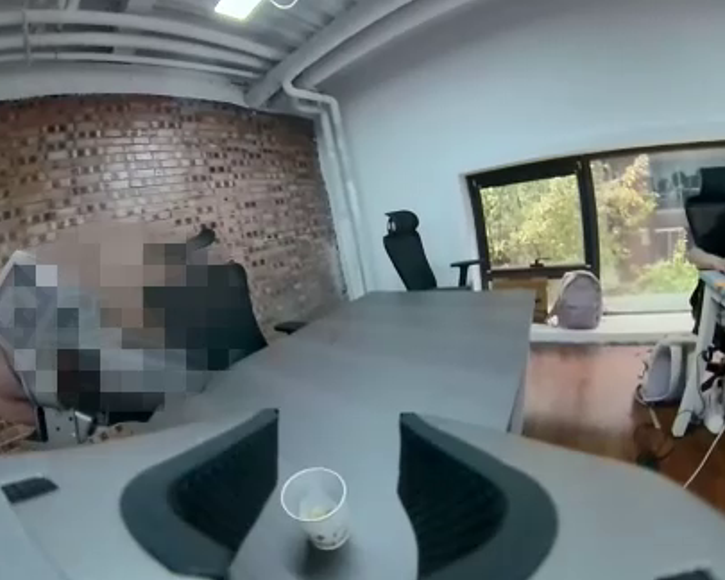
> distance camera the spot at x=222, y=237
1.69 m
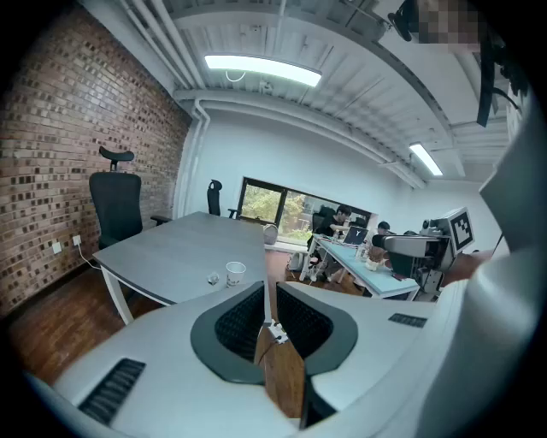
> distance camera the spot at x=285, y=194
2.52 m
